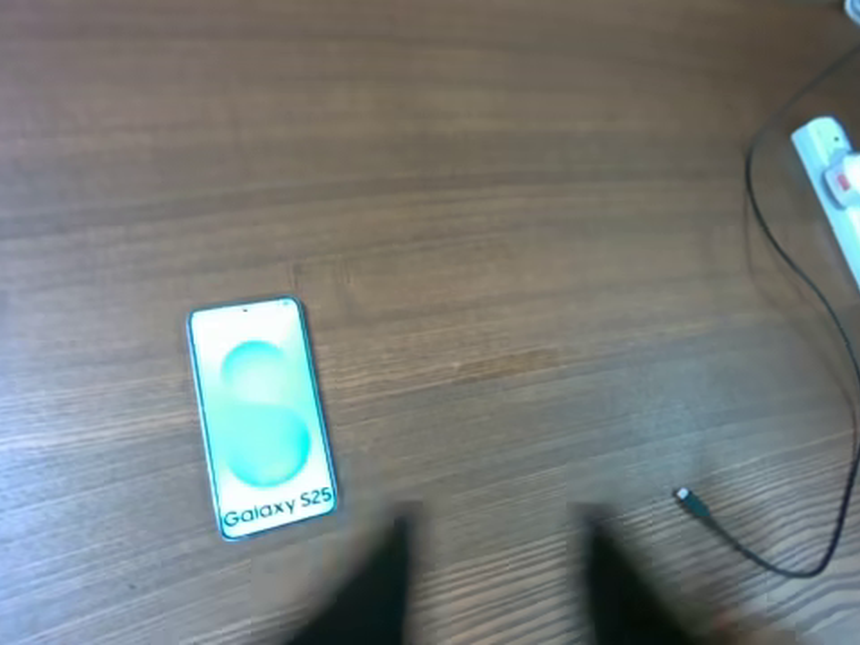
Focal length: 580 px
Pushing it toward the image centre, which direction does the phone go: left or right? right
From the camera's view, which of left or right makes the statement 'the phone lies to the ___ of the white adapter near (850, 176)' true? left
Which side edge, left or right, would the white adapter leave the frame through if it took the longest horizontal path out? left
